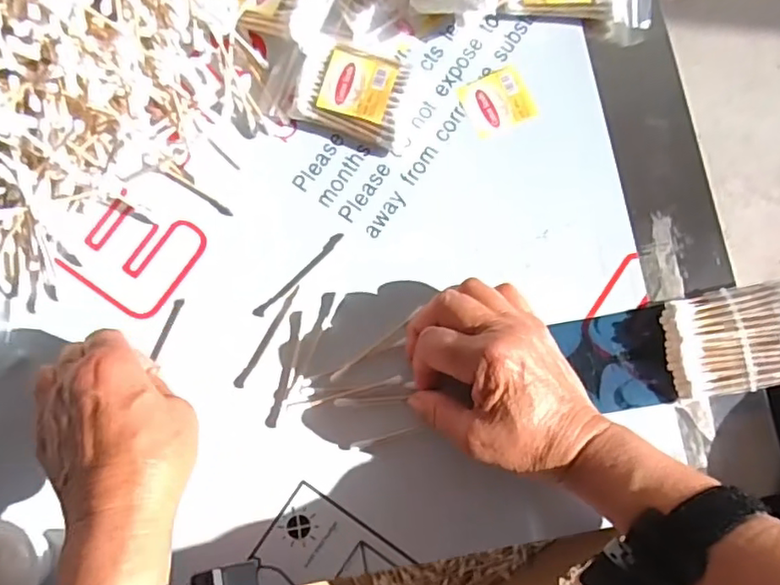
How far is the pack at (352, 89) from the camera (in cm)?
40.4
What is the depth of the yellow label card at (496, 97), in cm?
41.1
